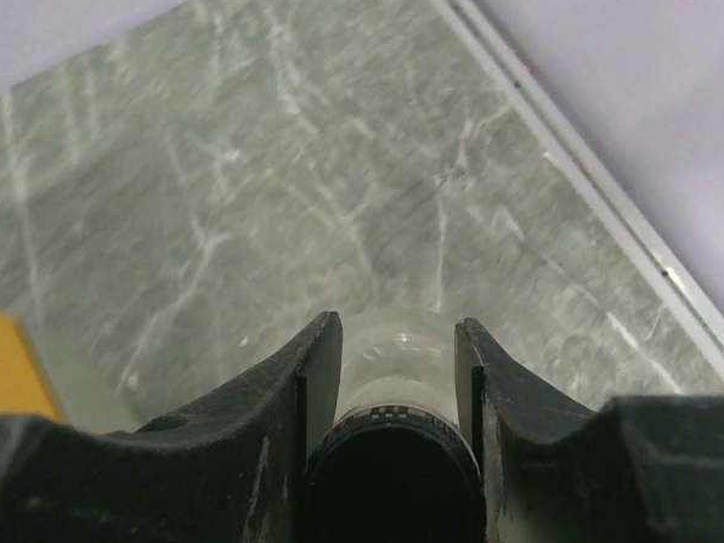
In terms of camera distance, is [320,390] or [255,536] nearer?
[255,536]

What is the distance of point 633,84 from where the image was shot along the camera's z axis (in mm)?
349

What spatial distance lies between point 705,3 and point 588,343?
219 millimetres

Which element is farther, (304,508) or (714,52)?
(714,52)

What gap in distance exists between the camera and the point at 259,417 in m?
0.079

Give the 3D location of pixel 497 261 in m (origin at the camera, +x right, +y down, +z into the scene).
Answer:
(0.098, -0.007, 0.373)

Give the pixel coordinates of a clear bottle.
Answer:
(397, 346)

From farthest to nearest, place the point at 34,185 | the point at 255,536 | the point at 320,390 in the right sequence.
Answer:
1. the point at 34,185
2. the point at 320,390
3. the point at 255,536

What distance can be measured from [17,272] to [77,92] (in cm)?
14.4

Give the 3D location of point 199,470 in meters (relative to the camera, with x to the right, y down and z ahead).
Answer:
(-0.017, 0.021, 0.058)

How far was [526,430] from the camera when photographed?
0.067 metres

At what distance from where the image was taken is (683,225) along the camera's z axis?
376 mm

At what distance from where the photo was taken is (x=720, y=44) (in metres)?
0.270

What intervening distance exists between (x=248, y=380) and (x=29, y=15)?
16.50 inches

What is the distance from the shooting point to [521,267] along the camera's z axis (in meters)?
0.371

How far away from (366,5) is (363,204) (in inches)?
6.93

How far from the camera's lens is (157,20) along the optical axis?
44.1 centimetres

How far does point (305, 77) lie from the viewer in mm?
420
